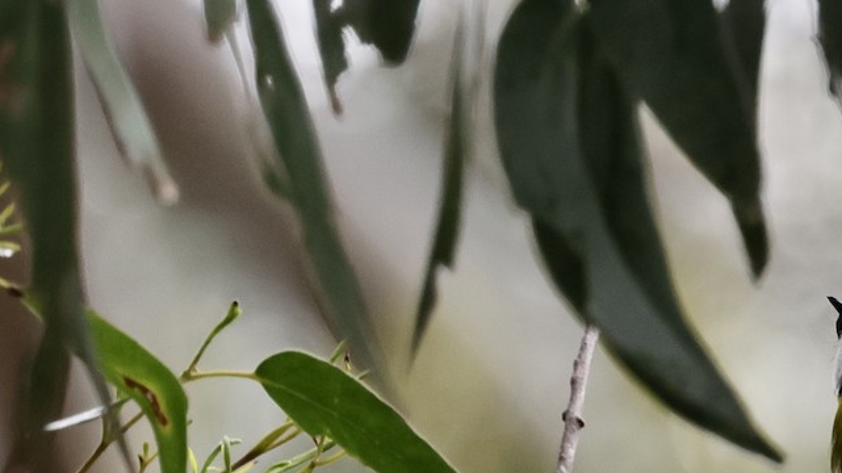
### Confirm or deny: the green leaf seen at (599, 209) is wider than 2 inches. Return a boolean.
false

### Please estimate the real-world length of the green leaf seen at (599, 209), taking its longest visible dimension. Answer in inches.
Probably 4.8 inches.

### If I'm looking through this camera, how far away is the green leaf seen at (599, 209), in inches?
The camera is 23.2 inches from the green leaf seen at (599, 209).

